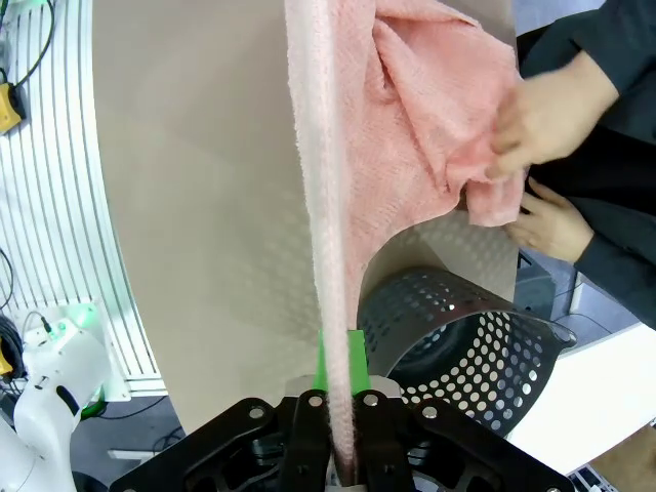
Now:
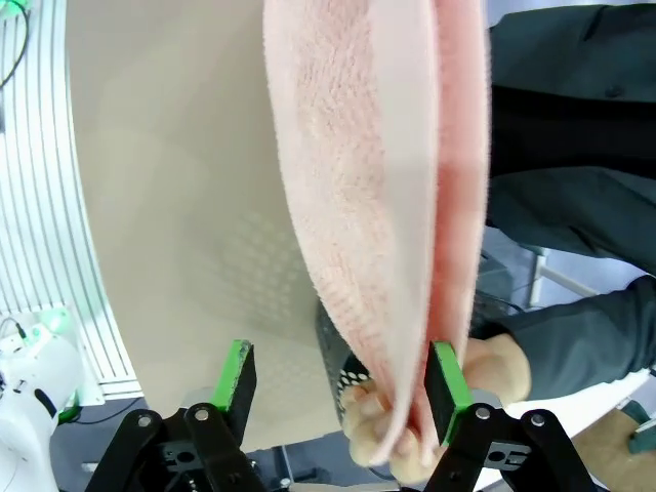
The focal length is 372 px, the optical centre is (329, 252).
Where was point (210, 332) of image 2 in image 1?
[241, 337]
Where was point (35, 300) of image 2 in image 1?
[62, 294]
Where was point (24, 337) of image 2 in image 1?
[49, 331]
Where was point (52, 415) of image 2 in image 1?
[74, 412]
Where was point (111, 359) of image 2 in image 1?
[138, 356]
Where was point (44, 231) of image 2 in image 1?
[72, 225]
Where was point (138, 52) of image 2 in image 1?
[167, 42]
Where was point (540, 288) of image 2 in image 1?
[580, 295]
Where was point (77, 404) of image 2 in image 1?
[102, 399]
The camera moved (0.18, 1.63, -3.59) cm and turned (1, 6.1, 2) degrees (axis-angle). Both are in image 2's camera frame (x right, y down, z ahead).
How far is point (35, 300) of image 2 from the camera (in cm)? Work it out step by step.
Match in image 1: (62, 294)
Lens distortion: too large to triangulate
Estimated depth ≈ 57.6 cm
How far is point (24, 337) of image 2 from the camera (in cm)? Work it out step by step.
Match in image 1: (49, 331)
Lens distortion: too large to triangulate
Estimated depth ≈ 53.7 cm
